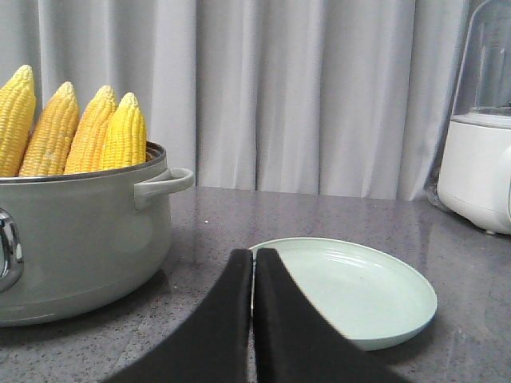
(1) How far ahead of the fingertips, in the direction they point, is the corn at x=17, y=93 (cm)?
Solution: 33.9 cm
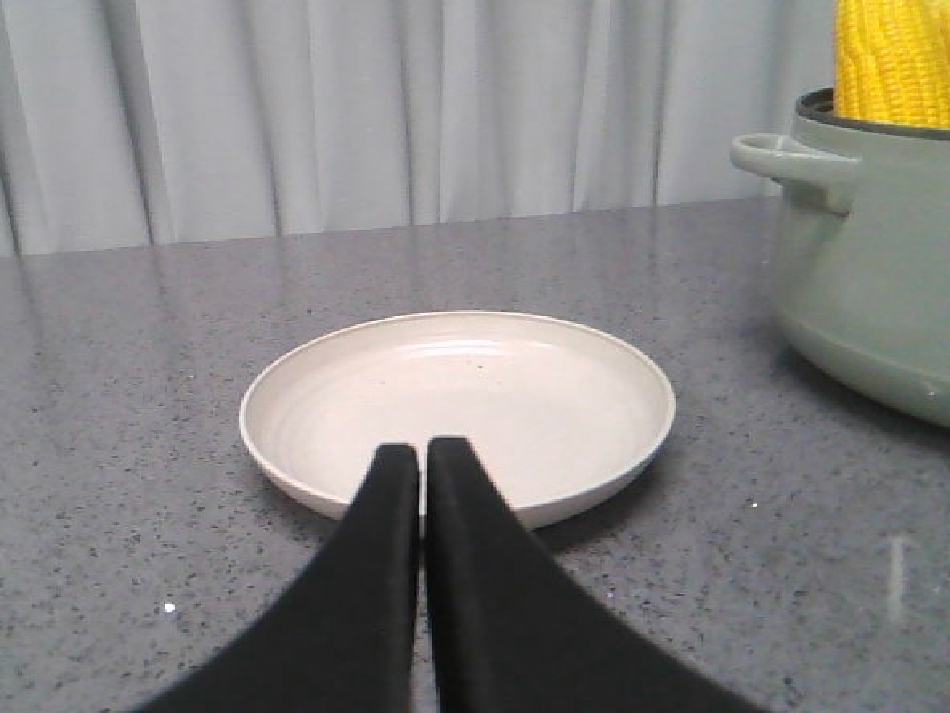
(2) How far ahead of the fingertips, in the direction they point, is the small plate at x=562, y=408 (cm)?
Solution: 24.1 cm
